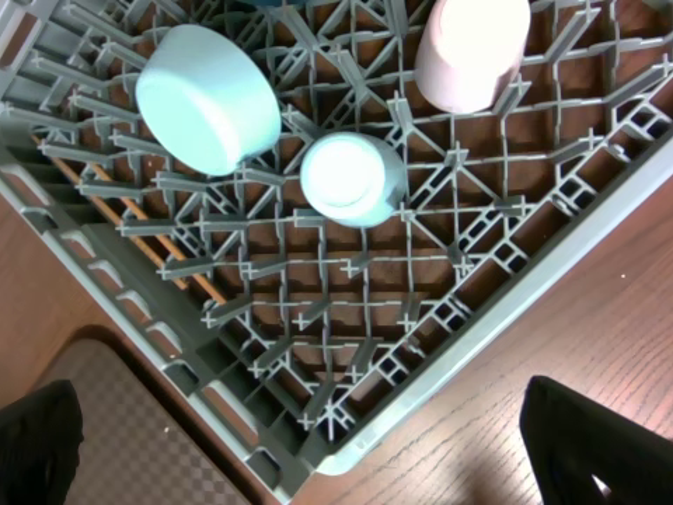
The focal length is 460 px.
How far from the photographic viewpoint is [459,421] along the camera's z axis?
40.8 cm

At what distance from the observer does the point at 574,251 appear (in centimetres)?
35.6

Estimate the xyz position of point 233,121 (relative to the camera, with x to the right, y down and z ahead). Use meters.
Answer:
(-0.073, -0.092, 0.315)

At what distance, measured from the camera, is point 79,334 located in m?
0.483

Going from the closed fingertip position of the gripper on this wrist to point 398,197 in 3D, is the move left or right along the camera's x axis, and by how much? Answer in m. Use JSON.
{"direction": "right", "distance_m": 0.057}

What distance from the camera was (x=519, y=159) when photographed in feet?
1.216

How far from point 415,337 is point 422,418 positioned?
78 mm

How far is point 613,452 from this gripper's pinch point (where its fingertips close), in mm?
56

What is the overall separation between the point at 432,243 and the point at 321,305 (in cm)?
10.9

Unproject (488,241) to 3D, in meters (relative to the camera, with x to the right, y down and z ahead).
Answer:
(0.122, -0.009, 0.382)

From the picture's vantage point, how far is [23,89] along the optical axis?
426 mm

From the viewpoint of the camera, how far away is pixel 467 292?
38.9 cm

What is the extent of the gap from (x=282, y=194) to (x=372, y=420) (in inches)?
8.39

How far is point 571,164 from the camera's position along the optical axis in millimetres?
368

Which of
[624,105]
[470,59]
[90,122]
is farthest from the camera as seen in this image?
[90,122]

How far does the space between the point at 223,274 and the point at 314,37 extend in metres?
0.230

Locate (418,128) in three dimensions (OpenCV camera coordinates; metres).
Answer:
(0.067, -0.103, 0.387)

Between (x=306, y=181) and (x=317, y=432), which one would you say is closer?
(x=306, y=181)

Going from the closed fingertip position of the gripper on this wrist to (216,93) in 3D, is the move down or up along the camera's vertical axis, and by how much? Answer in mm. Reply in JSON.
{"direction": "up", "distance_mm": 143}

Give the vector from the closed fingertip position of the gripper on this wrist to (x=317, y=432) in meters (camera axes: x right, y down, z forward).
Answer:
(-0.008, 0.131, 0.323)

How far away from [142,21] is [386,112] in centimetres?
26.0

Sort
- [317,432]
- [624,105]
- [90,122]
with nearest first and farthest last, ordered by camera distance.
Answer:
[624,105] < [317,432] < [90,122]

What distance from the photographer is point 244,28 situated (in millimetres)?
404

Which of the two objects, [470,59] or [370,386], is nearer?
[470,59]

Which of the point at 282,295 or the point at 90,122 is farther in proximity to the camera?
the point at 90,122

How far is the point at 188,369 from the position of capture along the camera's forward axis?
37.2 centimetres

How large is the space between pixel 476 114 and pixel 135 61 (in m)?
0.314
